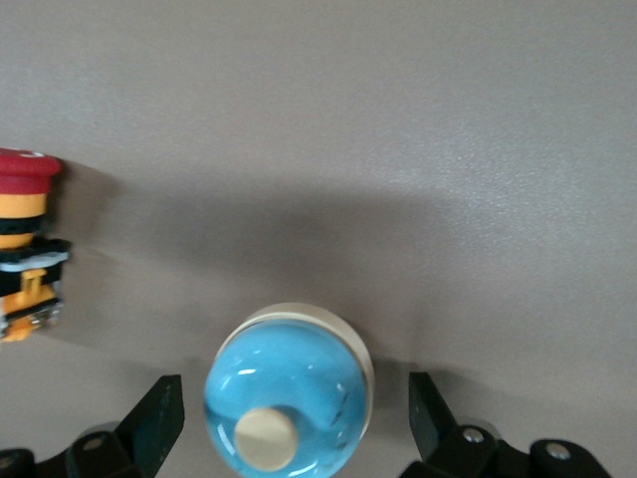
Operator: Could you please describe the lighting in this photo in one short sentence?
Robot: The lighting is somewhat dim, with soft shadows behind the objects.
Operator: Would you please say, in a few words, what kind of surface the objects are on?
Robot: A plain, light grey surface
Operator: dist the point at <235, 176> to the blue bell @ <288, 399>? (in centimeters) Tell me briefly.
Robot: Close to 8.5 cm.
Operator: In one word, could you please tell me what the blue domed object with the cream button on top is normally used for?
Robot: Ringing
